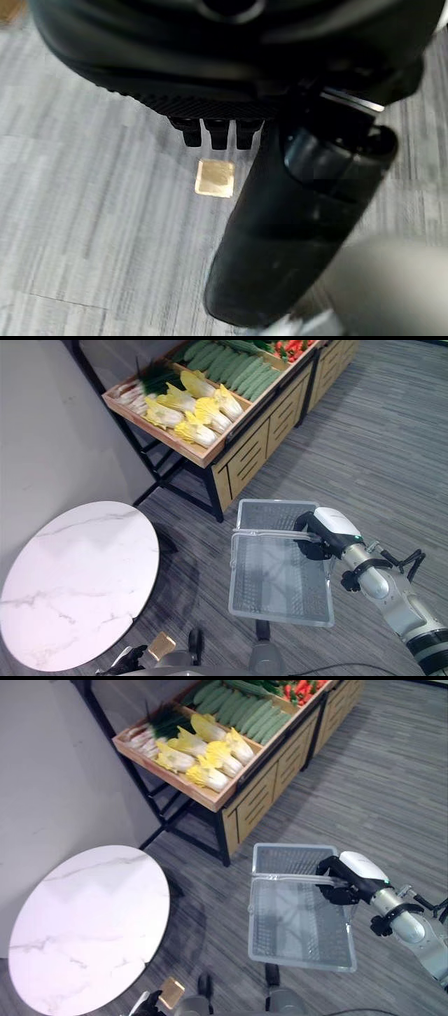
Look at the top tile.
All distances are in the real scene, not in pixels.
Operator: distance between the spot at pixel column 16, row 142 and the spot at pixel column 78, row 210?
Robot: About 39.6 centimeters.
Operator: How far apart are the spot at pixel column 41, row 146 and the spot at pixel column 159, row 92 in real space, point to point?
Robot: Roughly 97.1 centimeters in a straight line.
Operator: how far away is the spot at pixel column 159, row 92 from the camera in this shot
Robot: Around 6.4 centimeters.
Operator: Say the depth of the spot at pixel column 41, row 146.
Robot: I'd estimate 75.8 centimeters.
Operator: From this vantage point, how far off is the spot at pixel column 96, row 312?
Robot: Maybe 60.0 centimeters.
Operator: Depth estimate for the spot at pixel column 431, row 182, please.
Robot: I'd say 63.1 centimeters.
